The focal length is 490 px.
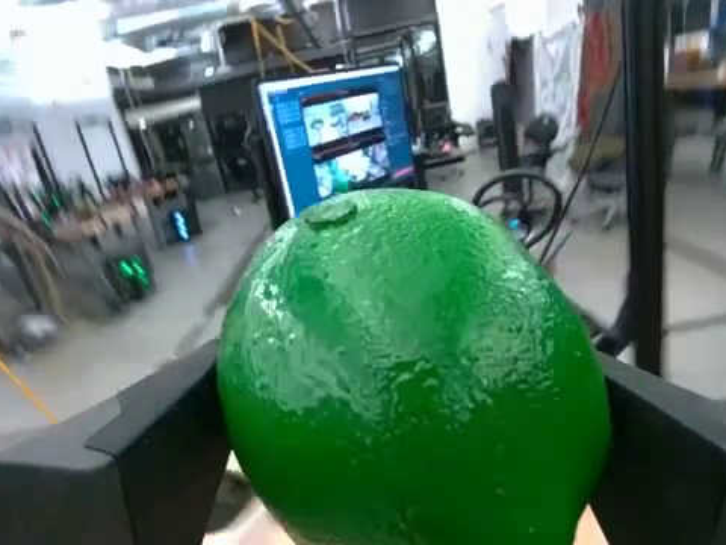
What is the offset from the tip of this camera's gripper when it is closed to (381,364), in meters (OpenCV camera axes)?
(-0.005, -0.007, -0.041)

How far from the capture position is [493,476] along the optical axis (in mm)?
67

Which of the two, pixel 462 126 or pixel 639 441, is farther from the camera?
pixel 462 126

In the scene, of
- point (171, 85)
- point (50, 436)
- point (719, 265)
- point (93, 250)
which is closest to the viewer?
point (50, 436)

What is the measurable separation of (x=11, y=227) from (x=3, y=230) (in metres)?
0.064

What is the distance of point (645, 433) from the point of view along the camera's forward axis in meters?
0.076

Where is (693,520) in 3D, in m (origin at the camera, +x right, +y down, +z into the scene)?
(0.045, 0.034, 0.067)

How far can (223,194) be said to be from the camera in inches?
231.79

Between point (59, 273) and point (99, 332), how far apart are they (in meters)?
0.803

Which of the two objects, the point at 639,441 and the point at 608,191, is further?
the point at 608,191

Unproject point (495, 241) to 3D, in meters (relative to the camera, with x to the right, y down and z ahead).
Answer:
(0.022, -0.005, 0.082)

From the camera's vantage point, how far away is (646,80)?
538 mm

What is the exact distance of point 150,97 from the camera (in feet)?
17.154

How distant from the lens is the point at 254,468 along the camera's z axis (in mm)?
75

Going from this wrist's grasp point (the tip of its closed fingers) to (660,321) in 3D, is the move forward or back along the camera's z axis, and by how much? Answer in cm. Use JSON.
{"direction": "forward", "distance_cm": 55.6}

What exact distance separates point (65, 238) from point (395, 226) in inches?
211.20

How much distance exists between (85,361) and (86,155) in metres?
2.292

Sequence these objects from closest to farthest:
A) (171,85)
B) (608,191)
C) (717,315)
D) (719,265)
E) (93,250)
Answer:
(717,315) → (719,265) → (608,191) → (93,250) → (171,85)

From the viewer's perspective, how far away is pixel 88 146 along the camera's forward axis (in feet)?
15.998

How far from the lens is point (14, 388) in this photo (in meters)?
3.498

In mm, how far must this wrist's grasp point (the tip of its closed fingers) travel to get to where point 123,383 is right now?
3653

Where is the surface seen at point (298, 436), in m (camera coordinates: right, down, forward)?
(-0.009, 0.024, 0.070)

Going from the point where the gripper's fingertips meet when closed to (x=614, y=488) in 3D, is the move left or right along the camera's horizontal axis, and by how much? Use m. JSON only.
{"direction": "right", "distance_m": 0.035}

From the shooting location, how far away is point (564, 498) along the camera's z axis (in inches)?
2.73

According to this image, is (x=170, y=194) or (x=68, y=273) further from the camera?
(x=170, y=194)

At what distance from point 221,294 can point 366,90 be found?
129.12 inches

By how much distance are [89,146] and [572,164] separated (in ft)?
15.253
